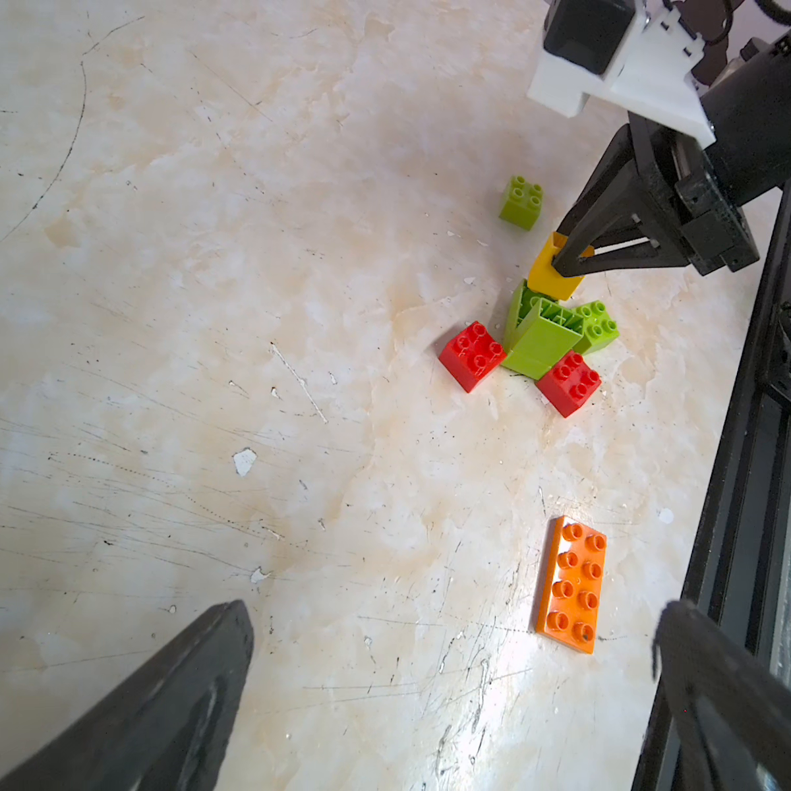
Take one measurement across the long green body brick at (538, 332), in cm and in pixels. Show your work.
Actual span ≈ 5.1 cm
Edge pixels: (515, 371), (556, 302)
Span in pixels = √((556 - 515)² + (371 - 302)²) = 80 px
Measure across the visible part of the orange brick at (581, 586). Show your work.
Actual span ≈ 3.2 cm
Edge pixels: (548, 581), (600, 589)
Span in pixels = √((600 - 548)² + (589 - 581)²) = 53 px
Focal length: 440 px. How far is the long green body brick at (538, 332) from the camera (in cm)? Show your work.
Distance from the camera = focal length · actual span / span in pixels = 440 · 5.1 / 80 = 28.1 cm
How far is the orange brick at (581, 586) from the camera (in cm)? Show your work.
Distance from the camera = focal length · actual span / span in pixels = 440 · 3.2 / 53 = 26.6 cm
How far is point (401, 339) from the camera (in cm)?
29.9
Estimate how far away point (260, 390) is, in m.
0.255
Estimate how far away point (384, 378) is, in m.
0.283
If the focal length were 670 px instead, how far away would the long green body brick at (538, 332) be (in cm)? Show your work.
Distance from the camera = focal length · actual span / span in pixels = 670 · 5.1 / 80 = 42.7 cm
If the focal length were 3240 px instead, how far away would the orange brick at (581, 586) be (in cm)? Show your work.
Distance from the camera = focal length · actual span / span in pixels = 3240 · 3.2 / 53 = 195.6 cm
